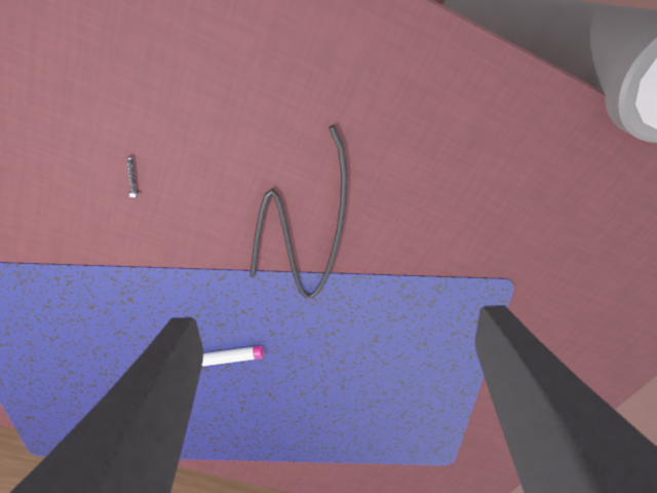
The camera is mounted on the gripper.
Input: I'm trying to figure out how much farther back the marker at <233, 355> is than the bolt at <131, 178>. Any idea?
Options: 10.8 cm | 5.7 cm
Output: 10.8 cm
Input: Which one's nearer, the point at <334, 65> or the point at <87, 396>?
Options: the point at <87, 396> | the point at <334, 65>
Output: the point at <334, 65>
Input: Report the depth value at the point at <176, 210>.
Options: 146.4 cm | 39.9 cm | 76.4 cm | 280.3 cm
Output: 39.9 cm
